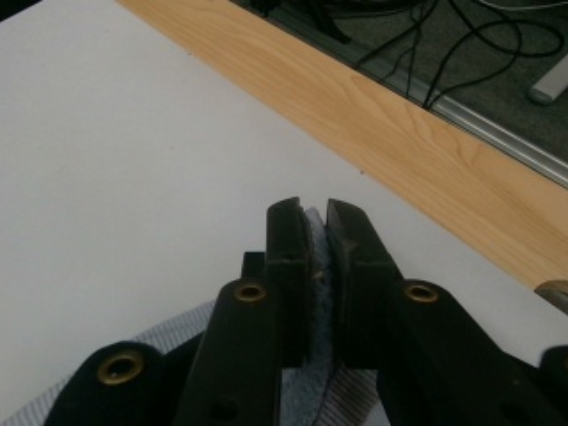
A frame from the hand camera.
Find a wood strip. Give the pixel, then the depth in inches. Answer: (448, 151), 11.9 in
